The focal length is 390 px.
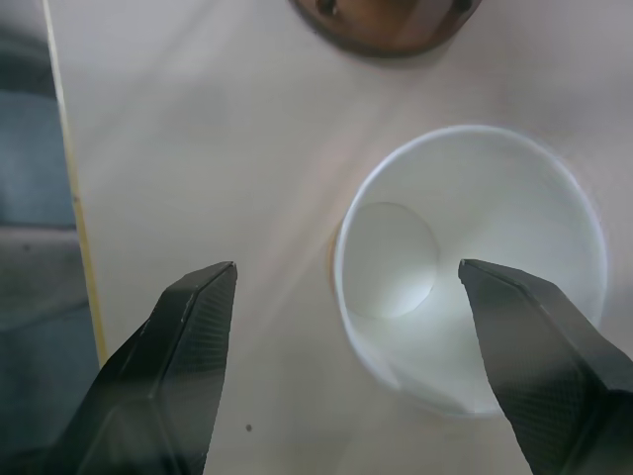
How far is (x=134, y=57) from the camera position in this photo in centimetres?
17.6

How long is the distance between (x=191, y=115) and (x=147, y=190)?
0.040 meters

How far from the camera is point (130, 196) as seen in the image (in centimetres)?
17.4

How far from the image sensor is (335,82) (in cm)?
18.9

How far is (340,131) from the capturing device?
7.44 inches

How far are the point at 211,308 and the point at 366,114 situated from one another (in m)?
0.141

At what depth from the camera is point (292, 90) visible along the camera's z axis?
186mm

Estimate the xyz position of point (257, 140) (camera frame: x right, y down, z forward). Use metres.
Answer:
(-0.025, -0.046, 0.183)

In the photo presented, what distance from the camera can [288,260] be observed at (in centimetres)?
18.3

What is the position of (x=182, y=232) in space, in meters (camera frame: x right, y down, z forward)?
(-0.059, -0.002, 0.177)

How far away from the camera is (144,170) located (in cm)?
17.5

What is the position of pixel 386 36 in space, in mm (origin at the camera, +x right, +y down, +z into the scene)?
(36, -96, 186)

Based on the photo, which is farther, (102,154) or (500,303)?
(102,154)

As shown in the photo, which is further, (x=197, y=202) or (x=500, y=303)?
(x=197, y=202)

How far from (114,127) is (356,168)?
0.113m

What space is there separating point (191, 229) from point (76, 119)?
7.0 cm

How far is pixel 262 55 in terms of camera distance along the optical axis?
0.606 ft

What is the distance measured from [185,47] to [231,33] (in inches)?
0.89

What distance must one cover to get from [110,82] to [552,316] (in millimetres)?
190

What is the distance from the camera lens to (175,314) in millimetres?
69
